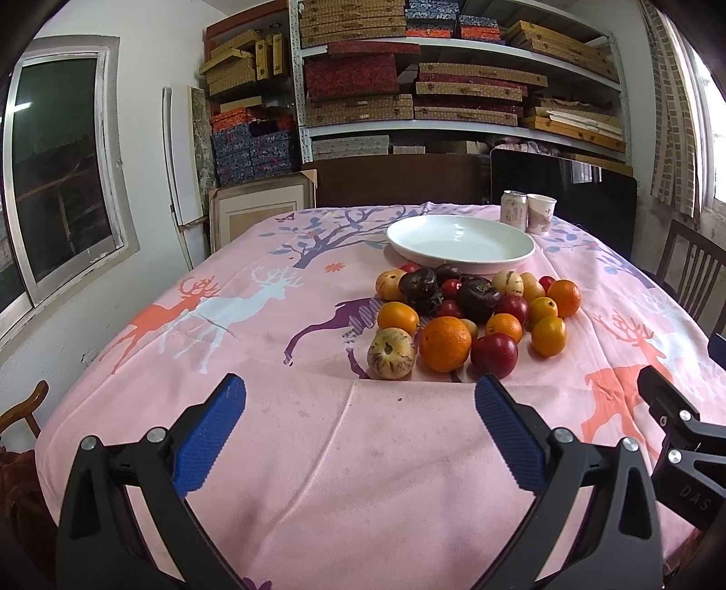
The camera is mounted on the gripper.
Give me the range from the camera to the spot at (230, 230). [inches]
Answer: Approx. 55.6 inches.
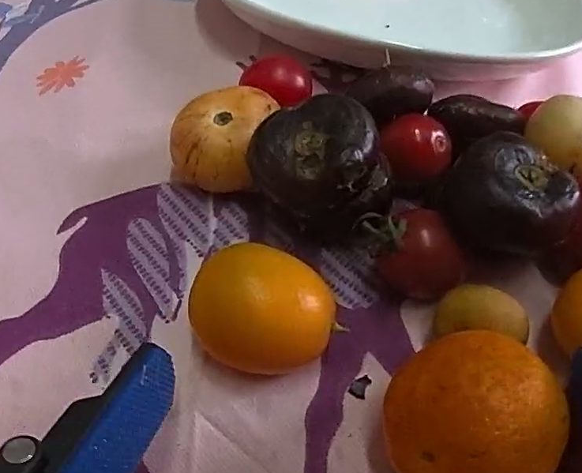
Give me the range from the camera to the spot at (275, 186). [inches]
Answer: Approx. 5.7 inches.
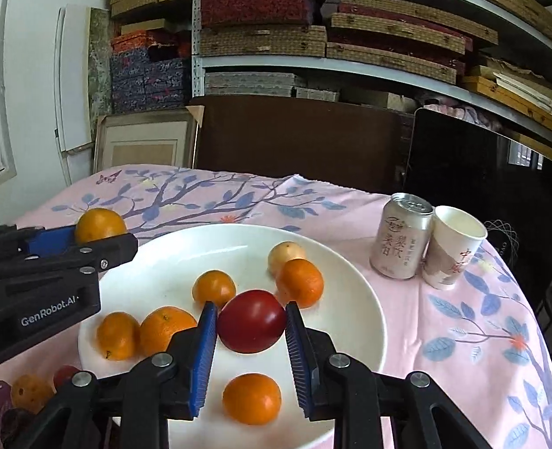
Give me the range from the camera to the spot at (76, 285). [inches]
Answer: Approx. 3.1 inches.
